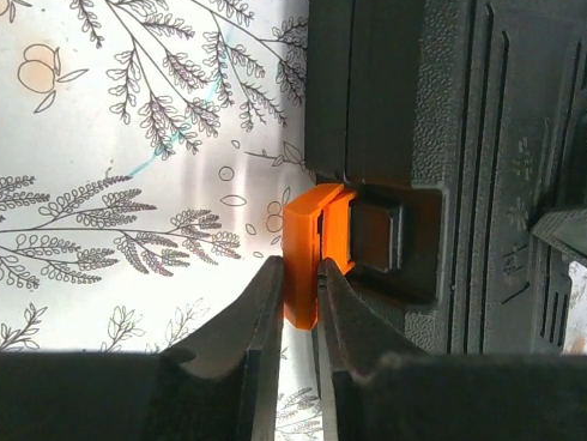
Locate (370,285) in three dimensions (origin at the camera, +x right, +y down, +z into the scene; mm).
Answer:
(29, 25, 176)

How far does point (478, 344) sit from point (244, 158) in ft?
0.40

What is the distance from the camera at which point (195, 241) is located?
0.573 feet

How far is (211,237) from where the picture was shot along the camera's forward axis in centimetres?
17.9

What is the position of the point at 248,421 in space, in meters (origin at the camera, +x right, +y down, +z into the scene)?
(-0.006, 0.028, 0.065)

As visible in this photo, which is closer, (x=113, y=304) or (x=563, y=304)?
(x=113, y=304)

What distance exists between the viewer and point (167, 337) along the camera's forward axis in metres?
0.18

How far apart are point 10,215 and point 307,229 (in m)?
0.09

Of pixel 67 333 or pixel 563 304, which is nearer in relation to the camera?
pixel 67 333

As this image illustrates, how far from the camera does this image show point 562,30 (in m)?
0.18

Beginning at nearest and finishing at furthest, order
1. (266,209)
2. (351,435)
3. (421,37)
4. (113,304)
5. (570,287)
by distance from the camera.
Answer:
(351,435) < (421,37) < (113,304) < (266,209) < (570,287)

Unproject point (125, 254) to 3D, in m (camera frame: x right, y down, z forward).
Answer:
(-0.057, 0.011, 0.160)

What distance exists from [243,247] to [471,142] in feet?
0.31

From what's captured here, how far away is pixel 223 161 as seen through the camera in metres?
0.17

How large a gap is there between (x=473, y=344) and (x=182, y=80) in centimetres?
15.1

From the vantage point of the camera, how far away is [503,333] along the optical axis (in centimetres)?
20.3

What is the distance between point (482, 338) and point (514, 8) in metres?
0.13

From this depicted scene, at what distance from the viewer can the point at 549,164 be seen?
200 mm

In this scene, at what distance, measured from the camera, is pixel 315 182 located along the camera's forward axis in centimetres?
20.4

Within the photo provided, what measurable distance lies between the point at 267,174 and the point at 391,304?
70 mm

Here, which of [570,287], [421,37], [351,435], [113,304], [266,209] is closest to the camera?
[351,435]

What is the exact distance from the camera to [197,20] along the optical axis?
157 mm

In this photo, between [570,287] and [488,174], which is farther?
[570,287]
